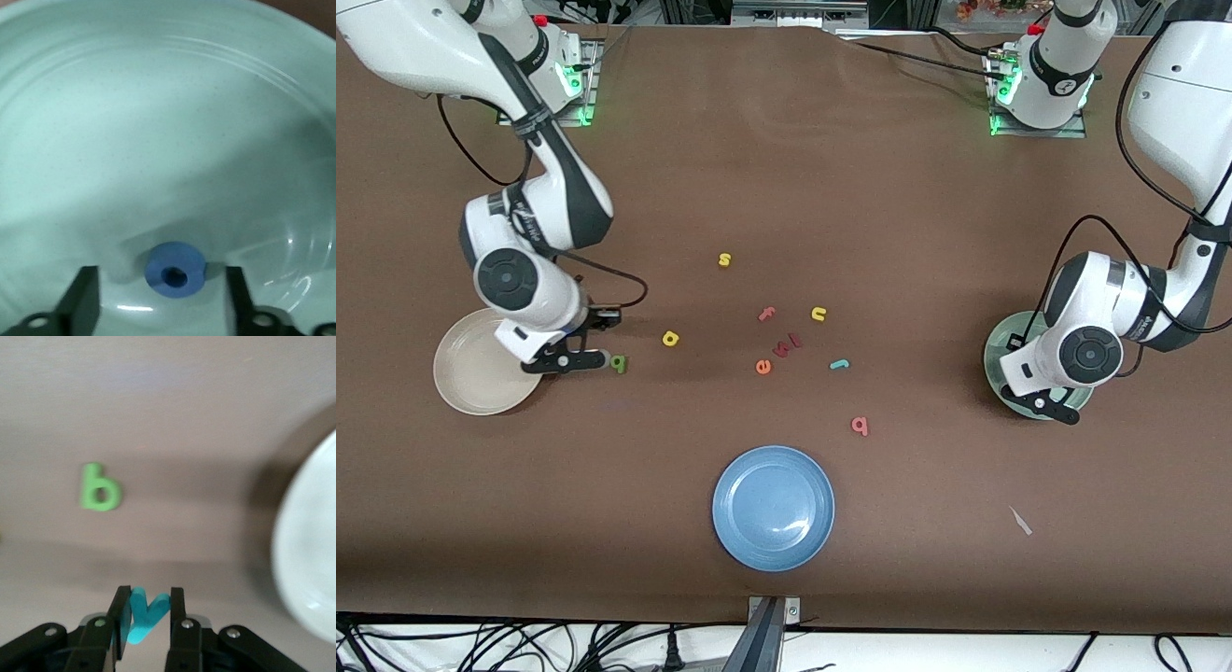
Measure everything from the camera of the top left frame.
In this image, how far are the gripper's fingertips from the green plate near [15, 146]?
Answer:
My estimate: 83 mm.
